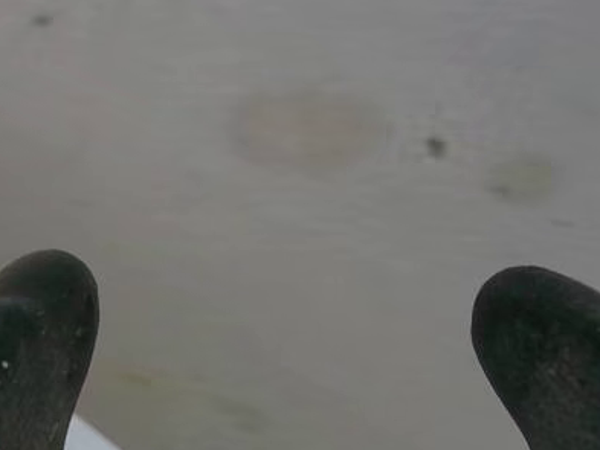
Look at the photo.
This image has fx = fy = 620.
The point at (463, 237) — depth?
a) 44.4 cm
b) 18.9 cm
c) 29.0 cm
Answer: c)
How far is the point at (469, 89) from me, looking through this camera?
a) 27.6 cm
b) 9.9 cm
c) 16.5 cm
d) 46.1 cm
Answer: a)
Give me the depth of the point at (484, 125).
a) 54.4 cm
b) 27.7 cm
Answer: b)
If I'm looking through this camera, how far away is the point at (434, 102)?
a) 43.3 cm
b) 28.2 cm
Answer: b)
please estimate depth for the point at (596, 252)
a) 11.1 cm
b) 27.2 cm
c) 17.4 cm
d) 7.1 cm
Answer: b)
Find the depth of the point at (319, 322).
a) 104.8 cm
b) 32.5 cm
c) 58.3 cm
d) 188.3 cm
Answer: b)
